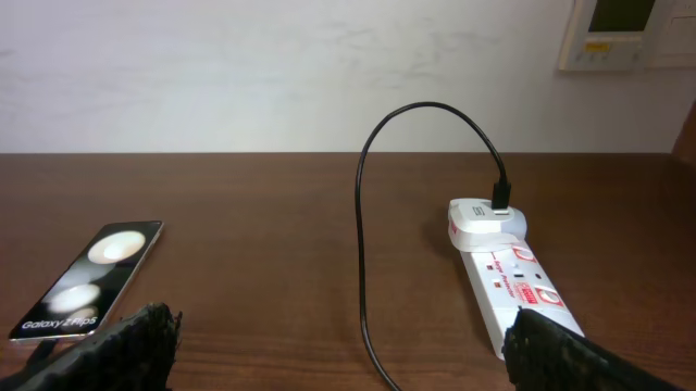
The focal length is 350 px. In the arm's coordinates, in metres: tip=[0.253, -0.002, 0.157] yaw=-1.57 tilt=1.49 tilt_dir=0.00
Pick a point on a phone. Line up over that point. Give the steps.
Phone: at (66, 315)
Spot straight below the gripper: below the picture
Offset right in the picture ≈ -0.253 m
Offset up in the picture ≈ 0.152 m
Picture right, in the arm's axes = (cos(yaw), sin(yaw)) = (cos(-1.57), sin(-1.57)) = (0.001, -1.000)
Picture up, in the arm's axes = (-sin(yaw), cos(yaw)) = (1.000, 0.001)
Move = offset right × picture right + offset up × picture up = -0.253 × (0.001, -1.000) + 0.152 × (1.000, 0.001) = (0.152, 0.253) m
Goal = tip + move = (0.253, -0.002) + (0.152, 0.253) = (0.405, 0.251) m
Distance to move = √(0.152² + 0.253²) = 0.295 m
Lined up before the move (within 0.02 m)? 0.295 ≥ 0.02, so no
